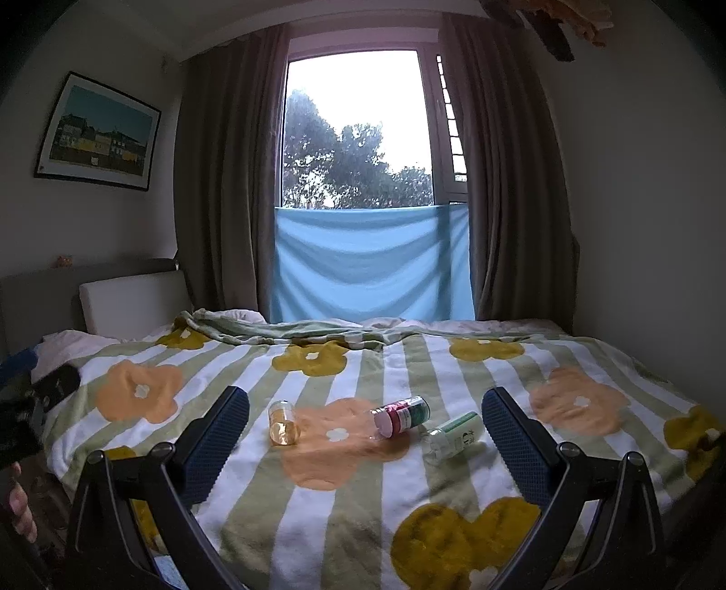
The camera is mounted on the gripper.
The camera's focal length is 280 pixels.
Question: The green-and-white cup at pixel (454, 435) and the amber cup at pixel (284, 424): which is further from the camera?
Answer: The amber cup

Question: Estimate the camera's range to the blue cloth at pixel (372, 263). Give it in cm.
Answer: 140.8 cm

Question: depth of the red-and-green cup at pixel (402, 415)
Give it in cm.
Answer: 48.4 cm

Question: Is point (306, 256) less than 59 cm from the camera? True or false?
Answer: False

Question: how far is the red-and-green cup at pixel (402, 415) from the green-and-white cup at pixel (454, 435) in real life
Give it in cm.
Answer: 10.8 cm

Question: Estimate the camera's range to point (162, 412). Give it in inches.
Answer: 19.7 in

